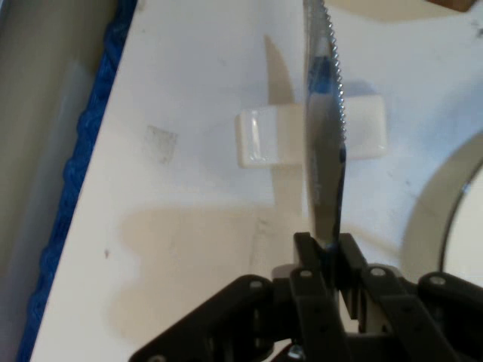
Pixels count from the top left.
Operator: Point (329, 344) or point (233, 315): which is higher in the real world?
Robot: point (329, 344)
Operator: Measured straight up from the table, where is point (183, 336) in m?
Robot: 0.146 meters
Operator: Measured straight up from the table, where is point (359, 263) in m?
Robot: 0.098 meters
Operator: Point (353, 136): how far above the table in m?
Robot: 0.017 meters
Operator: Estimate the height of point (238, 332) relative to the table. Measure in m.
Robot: 0.128 meters
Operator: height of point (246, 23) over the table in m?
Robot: 0.000 meters
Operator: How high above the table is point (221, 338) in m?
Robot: 0.136 meters
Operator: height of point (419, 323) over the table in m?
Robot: 0.143 meters
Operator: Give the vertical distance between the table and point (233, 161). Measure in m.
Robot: 0.000 meters
